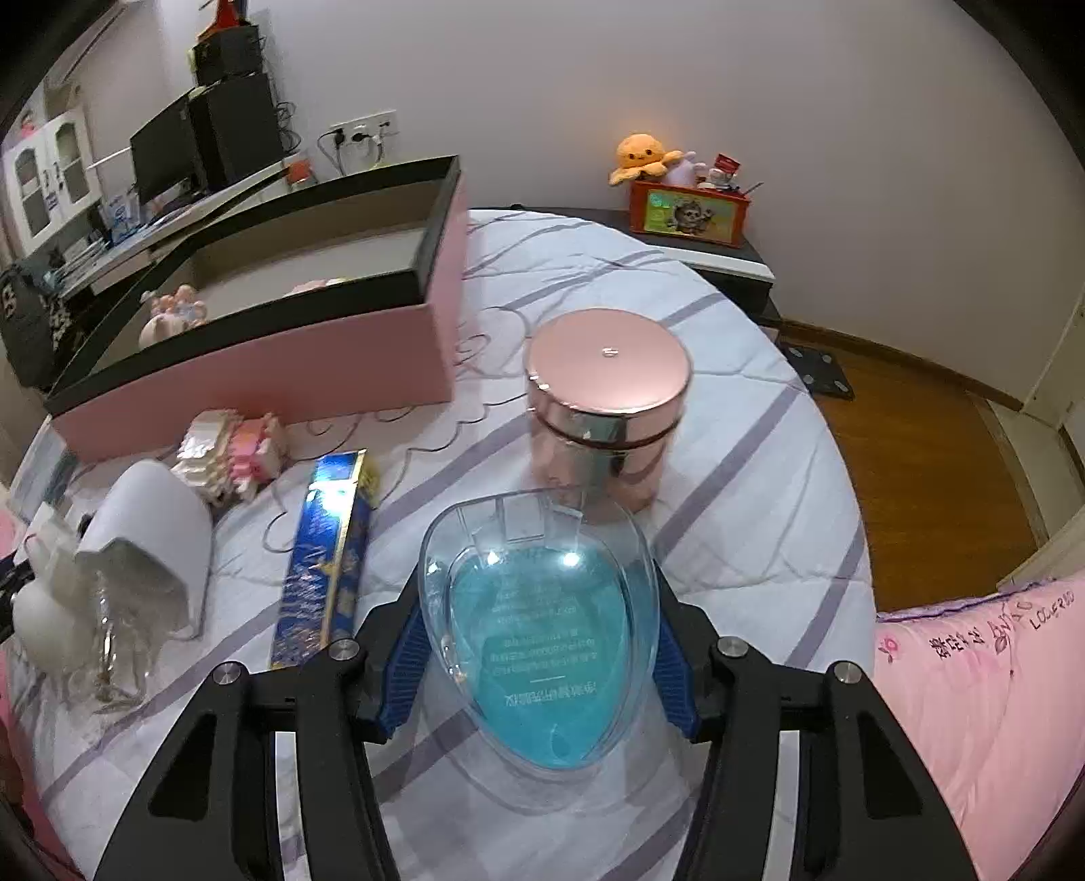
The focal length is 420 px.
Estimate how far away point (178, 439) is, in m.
0.16
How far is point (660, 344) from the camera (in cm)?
10.8
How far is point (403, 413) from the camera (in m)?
0.16
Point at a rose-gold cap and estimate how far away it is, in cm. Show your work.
Pixel: (608, 374)
Opposite edges: (525, 356), (683, 396)
Size in the image = √((683 - 525)² + (396 - 356)²) = 163 px
True size ≈ 4.2 cm
Depth = focal length · true size / size in the image = 420 · 4.2 / 163 = 10.8 cm
